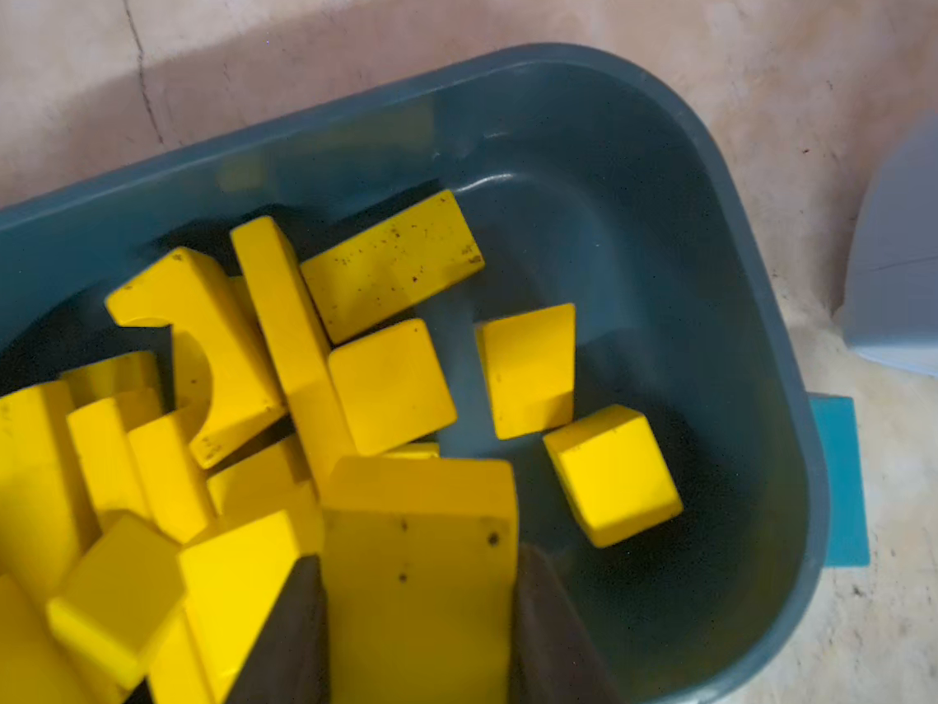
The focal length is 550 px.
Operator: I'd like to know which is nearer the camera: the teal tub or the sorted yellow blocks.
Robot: sorted yellow blocks
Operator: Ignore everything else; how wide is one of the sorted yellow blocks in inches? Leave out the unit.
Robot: 1.1
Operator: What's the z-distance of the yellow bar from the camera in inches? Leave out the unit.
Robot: 3.1
